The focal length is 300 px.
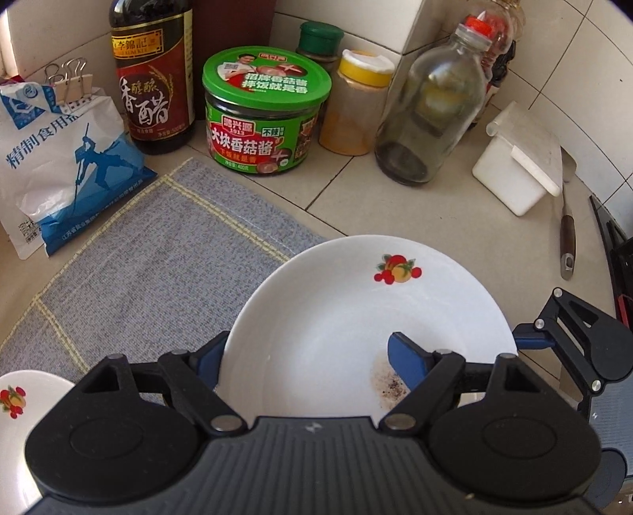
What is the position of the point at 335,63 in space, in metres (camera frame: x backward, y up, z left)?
(-0.229, 0.188, -0.021)

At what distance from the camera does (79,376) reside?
0.132 metres

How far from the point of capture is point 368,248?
16.7cm

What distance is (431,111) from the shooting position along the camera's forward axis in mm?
203

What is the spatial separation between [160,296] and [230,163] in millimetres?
122

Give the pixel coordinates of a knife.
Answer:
(568, 229)

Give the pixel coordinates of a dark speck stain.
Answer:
[392, 388]

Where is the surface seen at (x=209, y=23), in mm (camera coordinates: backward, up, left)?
(-176, 206, 88)

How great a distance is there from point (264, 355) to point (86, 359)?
120 millimetres

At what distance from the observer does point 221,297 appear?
18.0 centimetres

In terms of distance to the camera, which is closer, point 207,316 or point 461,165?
point 207,316

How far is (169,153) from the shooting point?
23.2 centimetres

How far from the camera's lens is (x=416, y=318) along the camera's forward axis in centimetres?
17.3

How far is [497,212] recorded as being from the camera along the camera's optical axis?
0.954ft

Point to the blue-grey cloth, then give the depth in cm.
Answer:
(158, 269), 17.9 cm

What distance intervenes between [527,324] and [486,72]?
0.283m

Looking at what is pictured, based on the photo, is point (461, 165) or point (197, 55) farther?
point (461, 165)

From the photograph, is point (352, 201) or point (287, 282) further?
point (352, 201)

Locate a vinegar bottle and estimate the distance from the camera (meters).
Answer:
(154, 79), 0.167 meters

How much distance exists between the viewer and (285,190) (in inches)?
9.35

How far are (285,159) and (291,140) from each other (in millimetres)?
21
